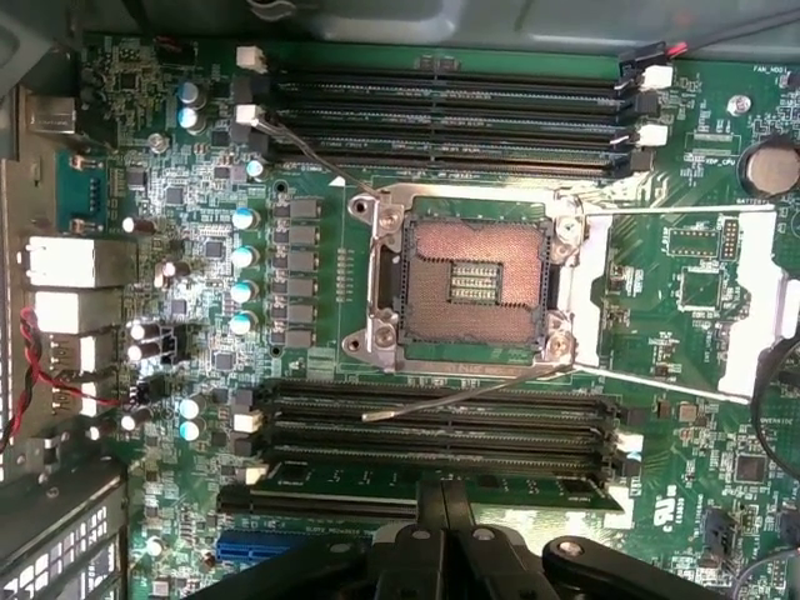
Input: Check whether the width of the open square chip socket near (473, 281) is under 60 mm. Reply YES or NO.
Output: NO
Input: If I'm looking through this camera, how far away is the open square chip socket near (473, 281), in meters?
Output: The camera is 0.200 m from the open square chip socket near (473, 281).
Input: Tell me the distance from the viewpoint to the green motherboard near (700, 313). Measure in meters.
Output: The camera is 0.201 m from the green motherboard near (700, 313).
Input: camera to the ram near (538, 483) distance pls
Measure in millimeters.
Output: Approximately 197 mm.
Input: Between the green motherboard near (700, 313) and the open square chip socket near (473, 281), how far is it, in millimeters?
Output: Approximately 95 mm.
